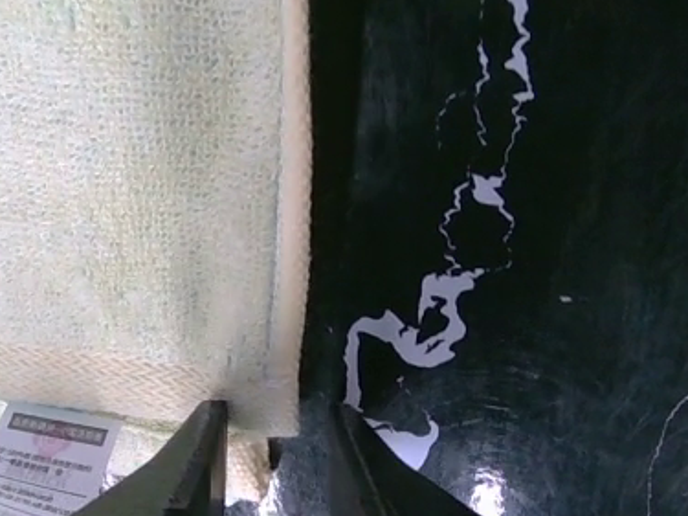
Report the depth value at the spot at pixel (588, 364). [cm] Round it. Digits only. 13
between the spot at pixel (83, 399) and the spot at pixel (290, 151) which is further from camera spot at pixel (83, 399)
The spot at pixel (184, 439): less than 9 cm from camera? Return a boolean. False
